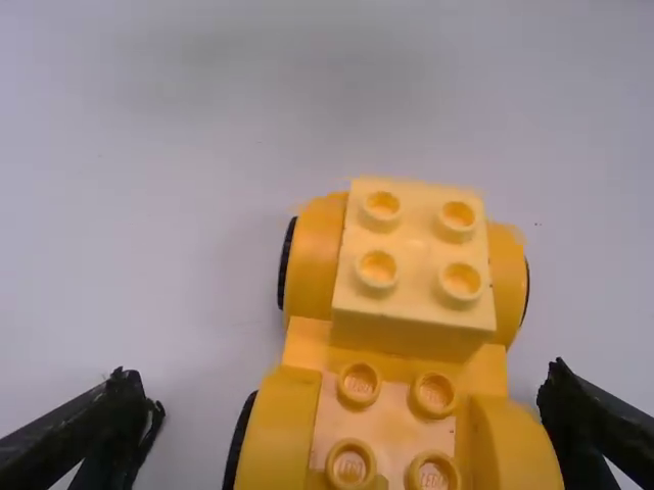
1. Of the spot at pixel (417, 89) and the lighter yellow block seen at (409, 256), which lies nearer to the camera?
lighter yellow block seen at (409, 256)
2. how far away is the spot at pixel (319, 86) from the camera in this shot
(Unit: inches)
7.0
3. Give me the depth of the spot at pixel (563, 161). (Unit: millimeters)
161
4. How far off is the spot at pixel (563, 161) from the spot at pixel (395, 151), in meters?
0.069
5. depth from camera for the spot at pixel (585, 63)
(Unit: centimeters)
20.5
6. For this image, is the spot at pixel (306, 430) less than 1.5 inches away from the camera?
No.
